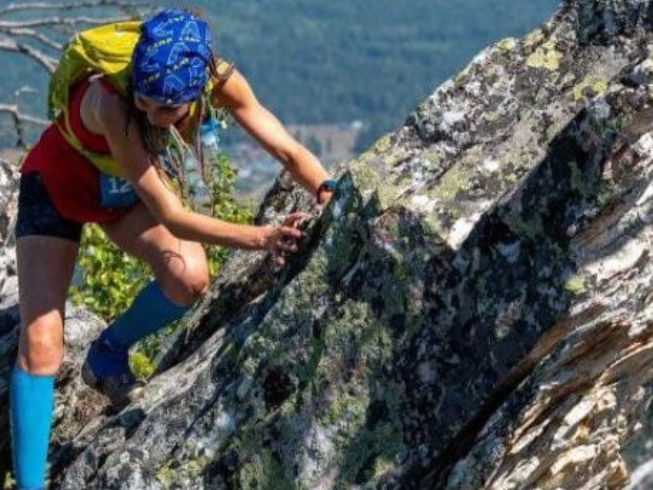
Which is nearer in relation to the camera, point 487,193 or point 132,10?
point 487,193

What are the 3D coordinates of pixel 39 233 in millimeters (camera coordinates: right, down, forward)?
(-1498, -59, 9146)

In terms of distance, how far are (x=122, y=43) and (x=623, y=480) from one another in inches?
140

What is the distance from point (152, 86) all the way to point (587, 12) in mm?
2280

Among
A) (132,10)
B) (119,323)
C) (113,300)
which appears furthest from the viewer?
(132,10)

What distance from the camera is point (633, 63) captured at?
302 inches

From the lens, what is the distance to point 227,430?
8.62 metres

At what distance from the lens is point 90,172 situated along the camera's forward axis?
357 inches

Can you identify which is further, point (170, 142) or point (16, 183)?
point (16, 183)

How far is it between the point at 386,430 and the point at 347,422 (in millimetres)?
194

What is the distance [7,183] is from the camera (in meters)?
10.9

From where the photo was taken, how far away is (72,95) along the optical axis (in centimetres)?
876

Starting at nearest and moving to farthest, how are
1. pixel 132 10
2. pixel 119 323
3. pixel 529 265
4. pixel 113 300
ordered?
1. pixel 529 265
2. pixel 119 323
3. pixel 113 300
4. pixel 132 10

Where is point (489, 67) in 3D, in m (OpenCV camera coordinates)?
(0.85, -0.93, 9.27)

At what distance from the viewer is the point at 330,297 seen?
8459 millimetres

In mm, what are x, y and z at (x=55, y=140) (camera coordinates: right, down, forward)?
(-1419, -545, 9162)

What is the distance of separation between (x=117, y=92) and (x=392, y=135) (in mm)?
1501

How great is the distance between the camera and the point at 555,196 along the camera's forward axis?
7.73 m

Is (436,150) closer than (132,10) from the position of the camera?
Yes

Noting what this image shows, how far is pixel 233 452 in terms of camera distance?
8553 millimetres

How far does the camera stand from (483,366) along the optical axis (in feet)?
26.5

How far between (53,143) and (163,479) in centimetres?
186

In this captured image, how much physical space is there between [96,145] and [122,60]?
0.61 metres
